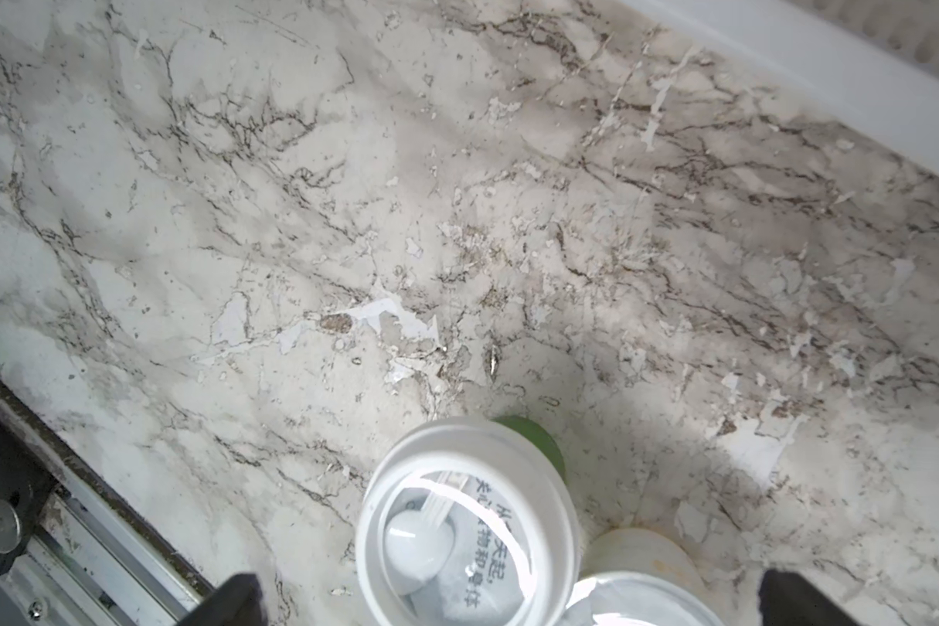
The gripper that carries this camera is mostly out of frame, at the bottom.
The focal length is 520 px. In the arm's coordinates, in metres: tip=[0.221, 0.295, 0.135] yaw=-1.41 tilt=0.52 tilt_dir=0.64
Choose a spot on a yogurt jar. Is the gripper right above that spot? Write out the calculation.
Yogurt jar: at (467, 524)
Going straight down, the gripper lands at: (555, 495)
Error right in the picture ≈ -0.026 m
Error up in the picture ≈ -0.009 m
Picture right, in the arm's axes = (cos(yaw), sin(yaw)) = (cos(-1.41), sin(-1.41)) = (0.160, -0.987)
Picture up, in the arm's axes = (-sin(yaw), cos(yaw)) = (0.987, 0.160)
Move = error right × picture right + error up × picture up = -0.026 × (0.160, -0.987) + (-0.009) × (0.987, 0.160) = (-0.013, 0.024) m
Goal = tip + move = (0.221, 0.295) + (-0.013, 0.024) = (0.208, 0.319) m
Length of the move = √((-0.013)² + 0.024²) = 0.027 m
Lined up (within 0.02 m)? 0.027 ≥ 0.02, so no
